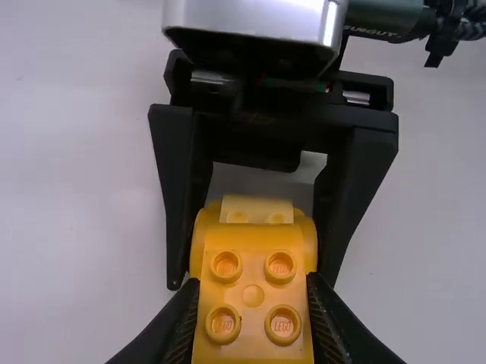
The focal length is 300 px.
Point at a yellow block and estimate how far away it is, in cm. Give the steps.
Pixel: (254, 249)
Edges: (200, 279), (305, 279)
Apparent size = 305 - 200 = 105 px
True size ≈ 3.1 cm
Depth = focal length × true size / apparent size = 300 × 3.1 / 105 = 8.9 cm
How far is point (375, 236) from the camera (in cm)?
16.8
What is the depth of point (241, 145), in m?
0.16
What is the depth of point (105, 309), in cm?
13.6
